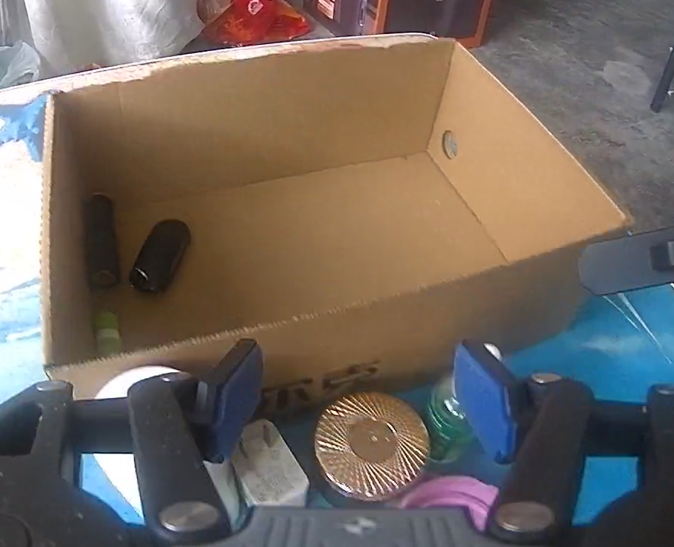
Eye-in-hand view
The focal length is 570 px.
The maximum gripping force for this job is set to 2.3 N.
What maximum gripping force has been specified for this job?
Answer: 2.3 N
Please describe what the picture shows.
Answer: The picture shows an open cardboard box holding a few small items on a blue-covered surface, with a gripper and several other containers in the foreground.
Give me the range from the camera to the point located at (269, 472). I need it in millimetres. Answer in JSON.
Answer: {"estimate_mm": 260}
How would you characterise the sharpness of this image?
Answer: The image is somewhat soft and lacks fine detail.
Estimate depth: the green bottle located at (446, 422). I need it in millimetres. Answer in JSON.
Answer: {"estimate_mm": 286}
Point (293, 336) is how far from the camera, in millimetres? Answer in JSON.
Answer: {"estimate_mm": 248}
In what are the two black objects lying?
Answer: In the open cardboard box
